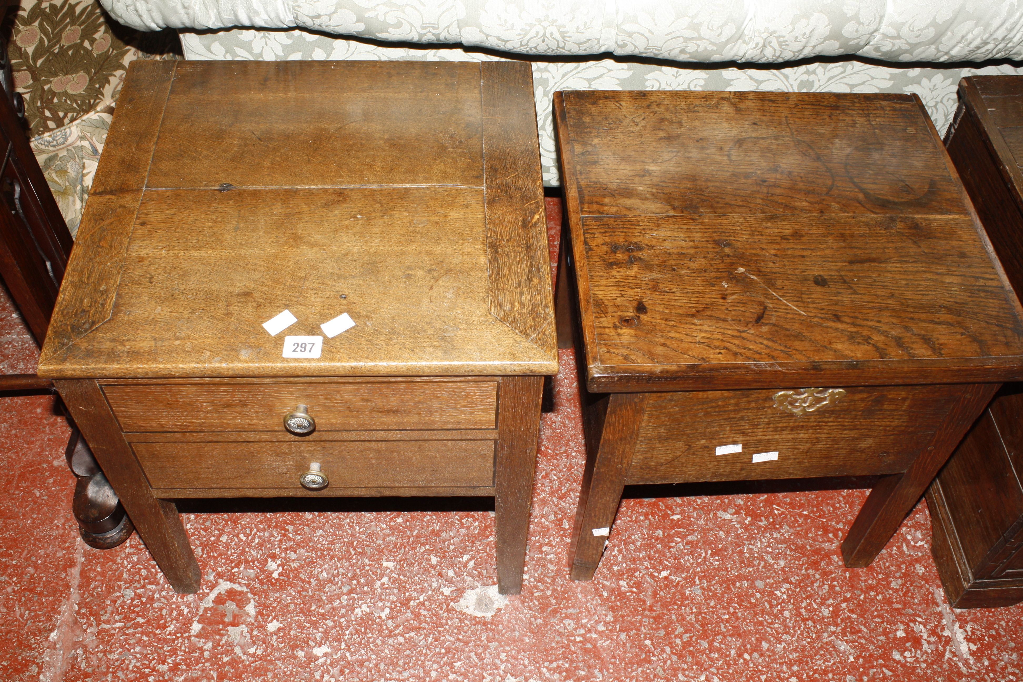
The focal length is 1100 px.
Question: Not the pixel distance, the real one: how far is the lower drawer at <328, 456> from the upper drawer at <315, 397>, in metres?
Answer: Around 0.097 metres

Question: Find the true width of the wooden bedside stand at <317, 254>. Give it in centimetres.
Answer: Around 51.2 centimetres

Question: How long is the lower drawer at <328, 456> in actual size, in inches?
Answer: Around 13.6 inches

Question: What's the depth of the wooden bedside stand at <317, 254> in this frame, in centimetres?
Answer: Around 104.4 centimetres

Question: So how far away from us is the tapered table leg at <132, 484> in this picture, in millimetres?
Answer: Around 1106 millimetres

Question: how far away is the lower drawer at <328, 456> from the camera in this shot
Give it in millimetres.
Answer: Around 1083 millimetres

